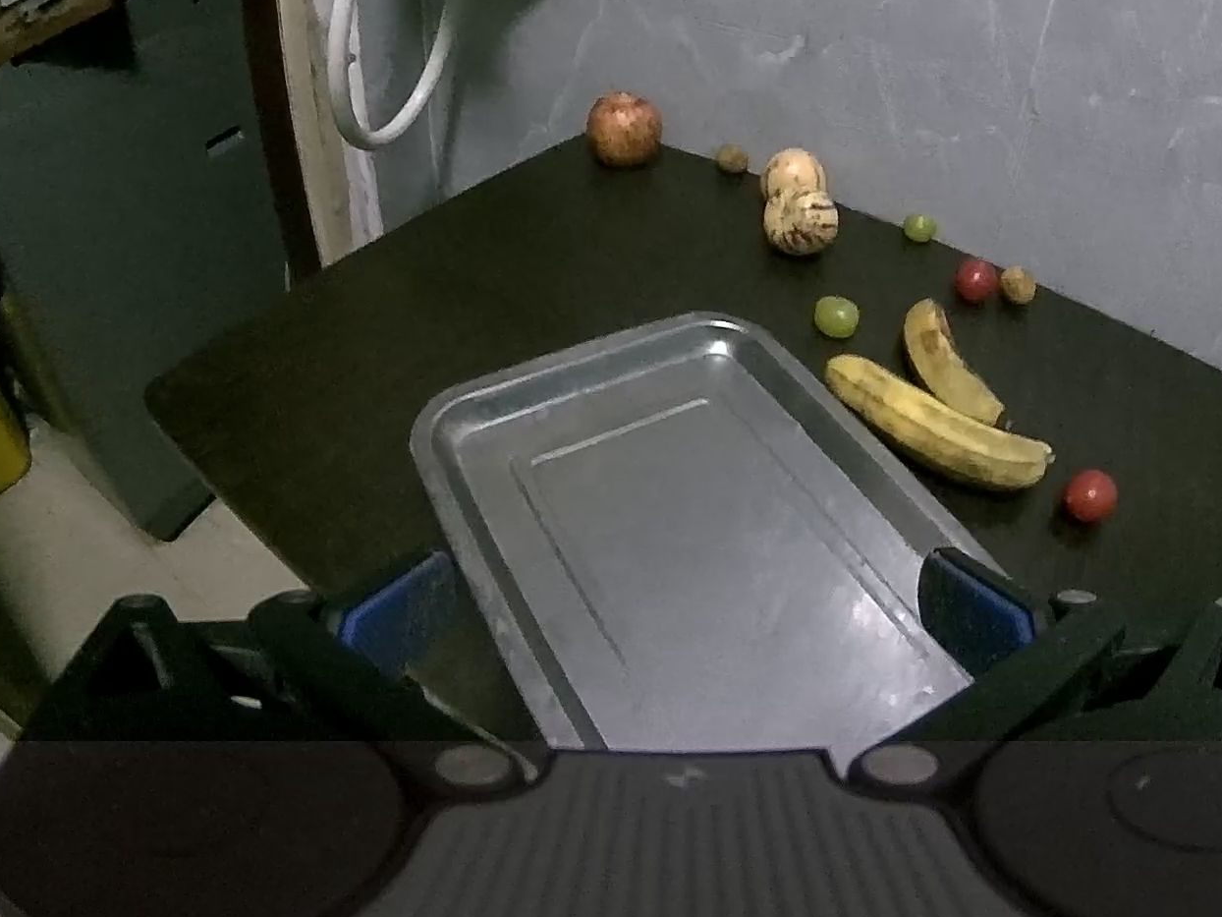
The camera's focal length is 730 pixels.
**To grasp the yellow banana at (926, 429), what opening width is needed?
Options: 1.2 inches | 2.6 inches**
1.2 inches

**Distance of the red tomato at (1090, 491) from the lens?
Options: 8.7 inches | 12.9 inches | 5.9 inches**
12.9 inches

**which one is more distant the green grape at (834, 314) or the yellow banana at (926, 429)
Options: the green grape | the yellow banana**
the green grape

